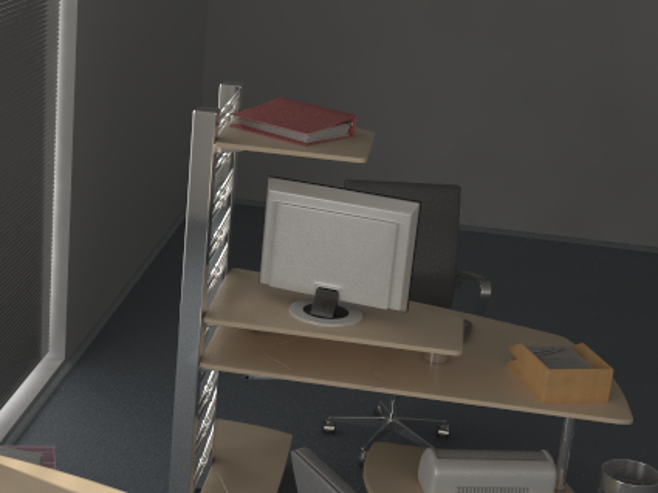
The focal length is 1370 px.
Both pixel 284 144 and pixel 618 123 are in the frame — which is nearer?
pixel 284 144

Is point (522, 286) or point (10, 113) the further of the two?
point (522, 286)

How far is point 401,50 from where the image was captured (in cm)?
870

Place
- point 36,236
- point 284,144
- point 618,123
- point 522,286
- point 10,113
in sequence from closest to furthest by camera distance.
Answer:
point 284,144, point 10,113, point 36,236, point 522,286, point 618,123

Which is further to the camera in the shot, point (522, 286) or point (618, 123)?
point (618, 123)

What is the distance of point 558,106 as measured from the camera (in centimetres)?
871

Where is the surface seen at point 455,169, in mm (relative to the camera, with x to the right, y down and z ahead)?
(805, -487, 8880)

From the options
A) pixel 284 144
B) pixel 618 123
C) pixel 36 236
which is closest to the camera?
pixel 284 144

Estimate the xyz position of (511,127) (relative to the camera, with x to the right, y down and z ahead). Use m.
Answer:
(1.14, -0.74, 8.77)

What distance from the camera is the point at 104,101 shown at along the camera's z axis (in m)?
6.32

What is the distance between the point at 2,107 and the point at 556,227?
15.5ft

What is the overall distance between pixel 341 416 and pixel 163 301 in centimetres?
155

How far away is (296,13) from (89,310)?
298 centimetres

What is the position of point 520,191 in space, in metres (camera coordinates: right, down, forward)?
(1.22, -0.35, 8.88)

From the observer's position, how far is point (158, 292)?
727cm

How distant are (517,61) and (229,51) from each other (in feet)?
5.94

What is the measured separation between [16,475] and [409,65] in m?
6.91

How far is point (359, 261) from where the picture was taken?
4495 mm

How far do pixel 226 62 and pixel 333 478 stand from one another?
603cm

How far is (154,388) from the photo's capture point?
6051mm

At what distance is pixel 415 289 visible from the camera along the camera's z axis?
574 cm

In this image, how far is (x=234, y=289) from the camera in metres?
4.73

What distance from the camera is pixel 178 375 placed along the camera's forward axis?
4500 mm
